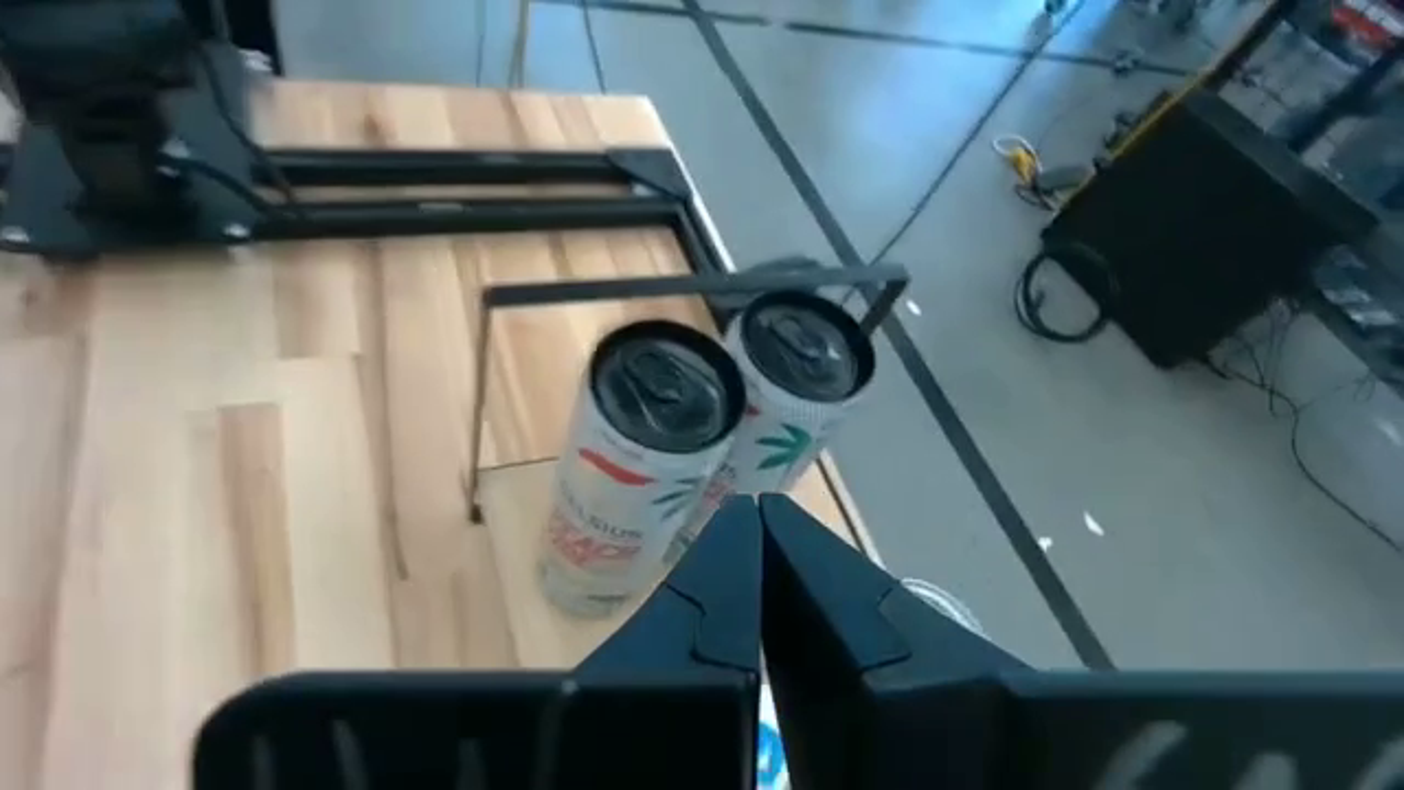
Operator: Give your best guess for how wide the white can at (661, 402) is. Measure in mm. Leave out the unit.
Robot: 49
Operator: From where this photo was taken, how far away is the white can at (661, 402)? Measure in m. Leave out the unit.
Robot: 0.234
